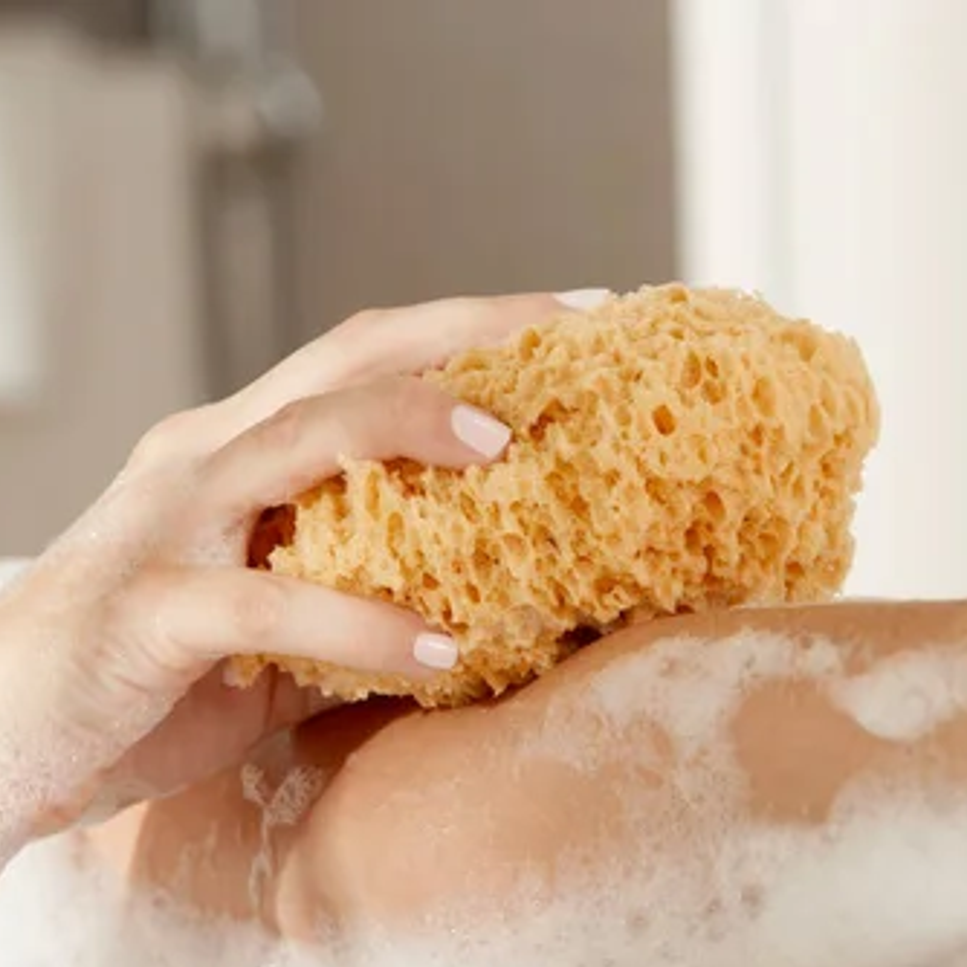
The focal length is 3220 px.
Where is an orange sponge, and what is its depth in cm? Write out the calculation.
Position in the image: (603, 490)
Endpoints: (233, 664), (870, 386)
Apparent size = sqrt((870 - 233)^2 + (664 - 386)^2) = 695 px
Actual size: about 13.5 cm
Distance = focal length * actual size / apparent size = 3220 * 13.5 / 695 = 62.5 cm
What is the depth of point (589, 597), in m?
0.63
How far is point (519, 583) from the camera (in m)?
0.63
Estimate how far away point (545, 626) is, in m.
0.64
